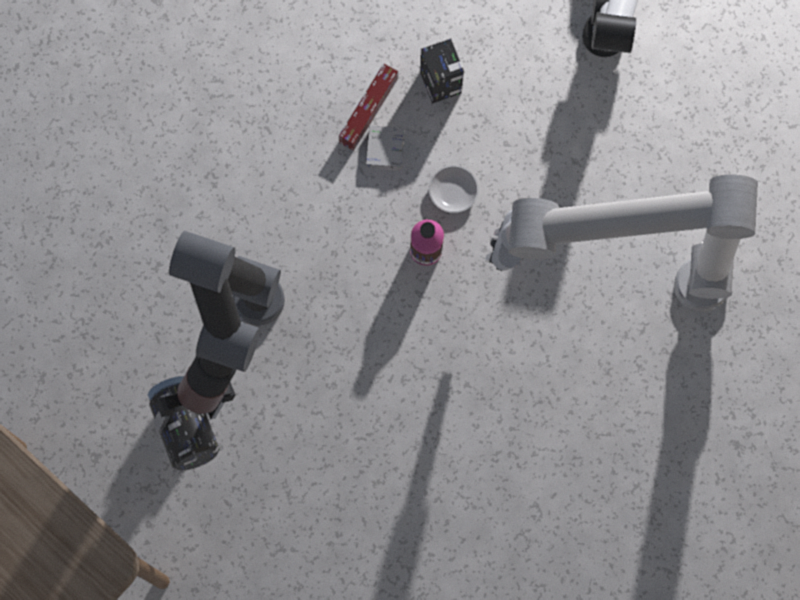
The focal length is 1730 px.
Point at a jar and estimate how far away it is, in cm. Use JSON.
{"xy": [184, 431], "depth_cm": 296.8}
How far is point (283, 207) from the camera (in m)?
3.437
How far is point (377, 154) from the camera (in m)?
3.436
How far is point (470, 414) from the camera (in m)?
3.340
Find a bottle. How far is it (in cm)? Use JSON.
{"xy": [426, 242], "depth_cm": 329.2}
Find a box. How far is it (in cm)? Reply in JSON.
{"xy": [441, 70], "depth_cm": 337.2}
